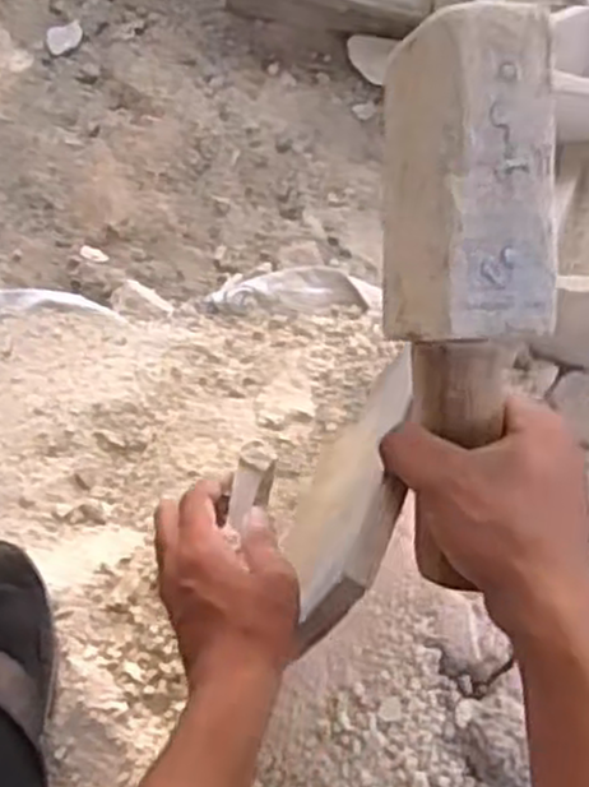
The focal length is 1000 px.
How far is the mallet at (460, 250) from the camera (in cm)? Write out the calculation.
Endpoints: (471, 1), (467, 447)
Physical size ≈ 20.2 cm
Size in pixels = √((471 - 467)² + (447 - 1)²) = 446 px
Depth = focal length · physical size / size in pixels = 1000 · 20.2 / 446 = 45.3 cm
